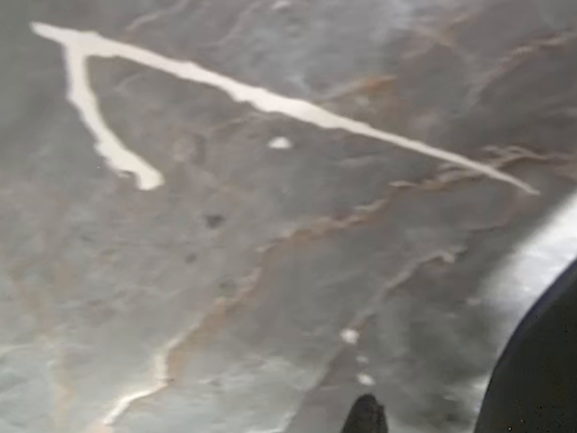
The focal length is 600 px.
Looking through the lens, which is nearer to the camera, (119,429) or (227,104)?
(227,104)

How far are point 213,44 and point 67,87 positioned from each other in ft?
0.068

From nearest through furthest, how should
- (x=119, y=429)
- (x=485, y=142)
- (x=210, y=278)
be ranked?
(x=485, y=142), (x=210, y=278), (x=119, y=429)

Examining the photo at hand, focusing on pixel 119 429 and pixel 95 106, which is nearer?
pixel 95 106

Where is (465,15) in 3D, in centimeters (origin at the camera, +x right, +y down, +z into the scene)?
(2.2, -2.3, 7.1)

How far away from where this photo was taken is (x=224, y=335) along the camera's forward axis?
108mm

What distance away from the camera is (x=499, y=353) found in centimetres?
10.0

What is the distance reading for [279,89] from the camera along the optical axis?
8.2 centimetres

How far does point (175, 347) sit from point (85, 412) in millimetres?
23

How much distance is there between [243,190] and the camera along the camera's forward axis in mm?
92

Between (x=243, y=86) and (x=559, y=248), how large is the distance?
0.051m

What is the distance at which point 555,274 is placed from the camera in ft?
0.294

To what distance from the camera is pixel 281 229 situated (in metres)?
0.094

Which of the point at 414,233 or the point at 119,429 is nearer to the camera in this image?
the point at 414,233

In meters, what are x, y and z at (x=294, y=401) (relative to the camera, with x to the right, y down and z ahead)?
(0.003, 0.029, 0.114)

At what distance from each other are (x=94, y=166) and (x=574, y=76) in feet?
0.222

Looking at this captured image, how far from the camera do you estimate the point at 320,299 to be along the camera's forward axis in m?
0.101

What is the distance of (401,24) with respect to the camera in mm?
73

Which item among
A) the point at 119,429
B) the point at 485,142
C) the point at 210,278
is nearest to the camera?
the point at 485,142

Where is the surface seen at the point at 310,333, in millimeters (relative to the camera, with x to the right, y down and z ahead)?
(5, 17, 105)

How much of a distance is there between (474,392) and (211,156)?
0.192 feet

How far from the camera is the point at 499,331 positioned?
3.84 inches

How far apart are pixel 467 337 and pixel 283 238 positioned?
1.33 inches
